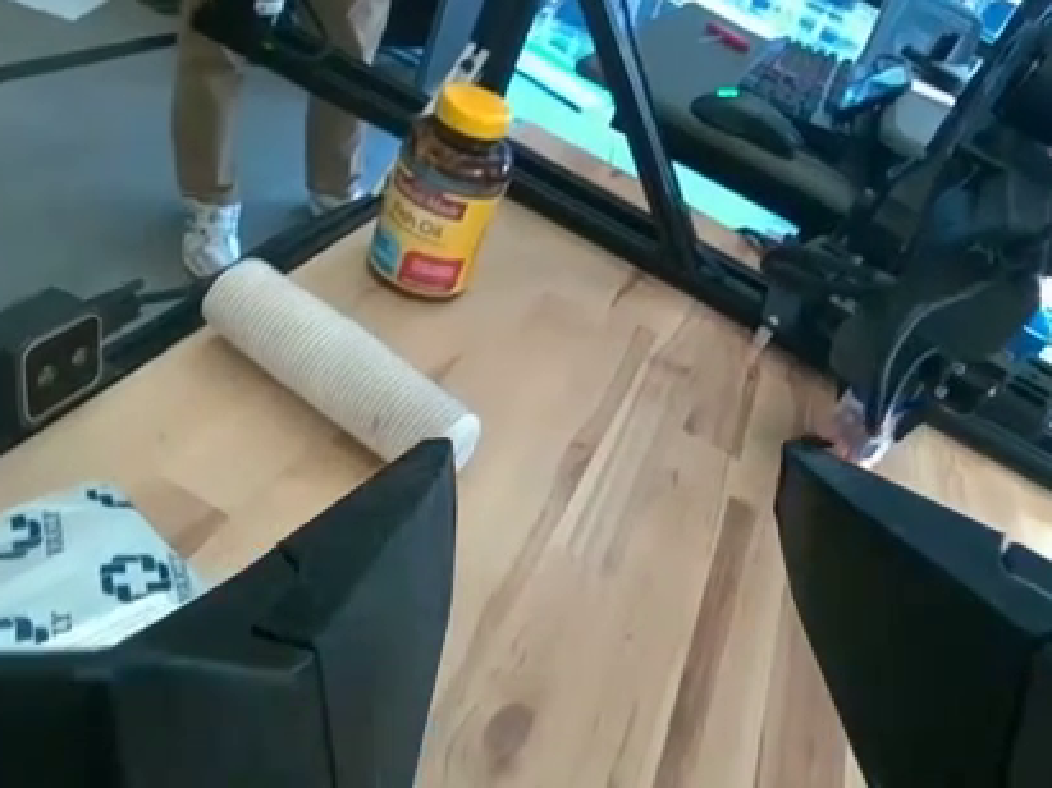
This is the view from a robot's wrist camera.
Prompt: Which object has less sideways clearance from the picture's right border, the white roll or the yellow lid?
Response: the yellow lid

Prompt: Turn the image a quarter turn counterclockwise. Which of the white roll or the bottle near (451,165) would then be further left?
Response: the bottle

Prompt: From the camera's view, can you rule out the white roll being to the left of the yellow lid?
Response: no

